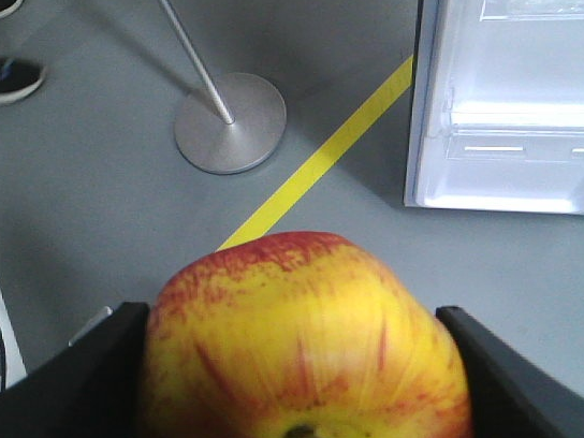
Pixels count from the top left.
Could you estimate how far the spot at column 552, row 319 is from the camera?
1.016 m
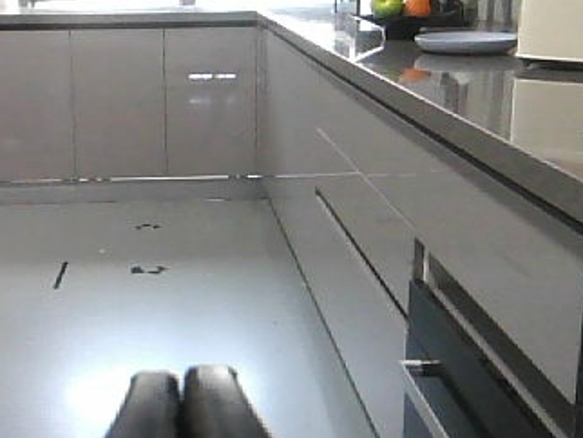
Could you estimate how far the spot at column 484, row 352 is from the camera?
1.209 m
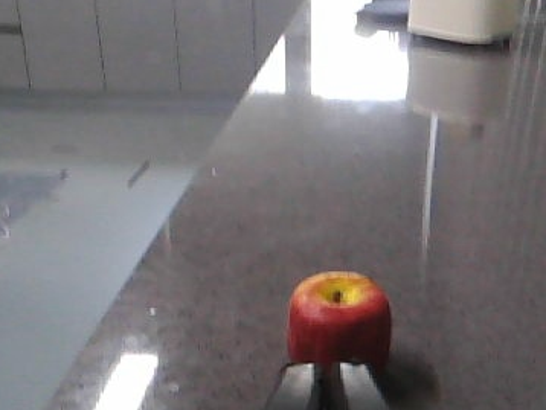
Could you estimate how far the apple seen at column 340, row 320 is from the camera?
0.449 m
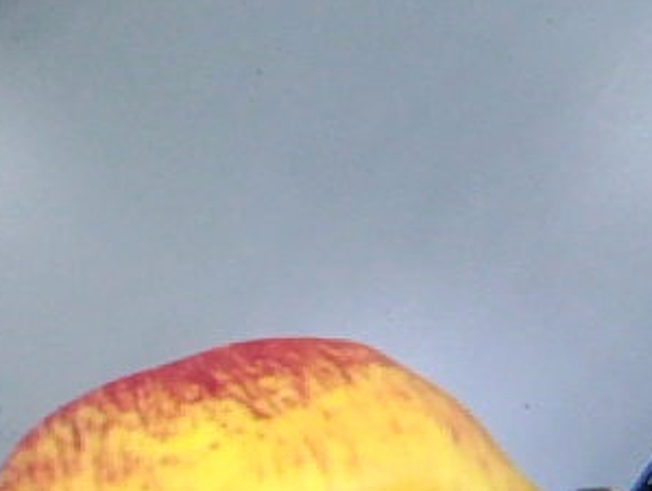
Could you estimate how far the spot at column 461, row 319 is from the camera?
1.172 m
